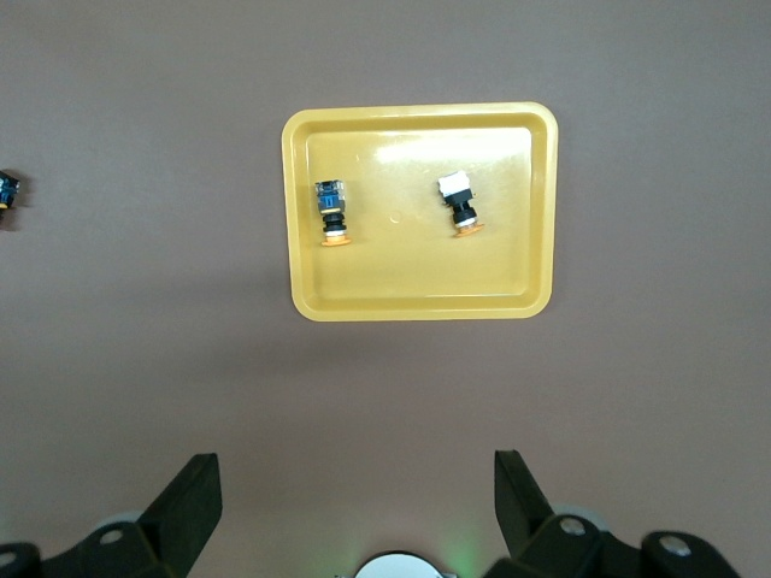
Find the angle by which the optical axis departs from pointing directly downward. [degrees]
12 deg
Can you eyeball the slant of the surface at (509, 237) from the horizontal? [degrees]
1 deg
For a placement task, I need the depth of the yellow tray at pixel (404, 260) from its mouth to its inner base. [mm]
23 mm
